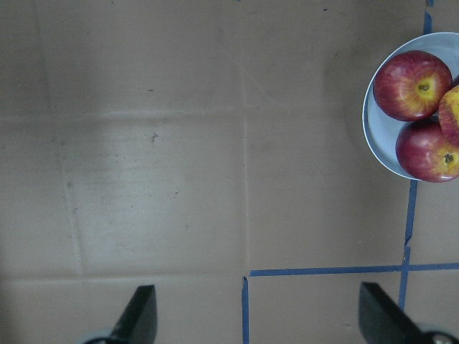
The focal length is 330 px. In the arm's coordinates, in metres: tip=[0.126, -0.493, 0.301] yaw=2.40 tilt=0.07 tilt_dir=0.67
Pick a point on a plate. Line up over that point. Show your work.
Plate: pixel (374, 137)
Spot straight below the gripper: (242, 175)
Offset right in the picture ~ 0.175 m
Offset up in the picture ~ 0.049 m
Picture right, in the arm's axes = (cos(yaw), sin(yaw)) = (cos(2.40), sin(2.40)) = (-0.737, 0.675)
Picture up, in the arm's axes = (-sin(yaw), cos(yaw)) = (-0.675, -0.737)
Move = offset right * picture right + offset up * picture up = 0.175 * (-0.737, 0.675) + 0.049 * (-0.675, -0.737) = (-0.162, 0.082) m
Target = tip + move = (0.126, -0.493) + (-0.162, 0.082) = (-0.036, -0.411) m
Distance to move = sqrt((-0.162)**2 + 0.082**2) = 0.182 m
Already lined up (within 0.02 m)? 0.182 >= 0.02, so no
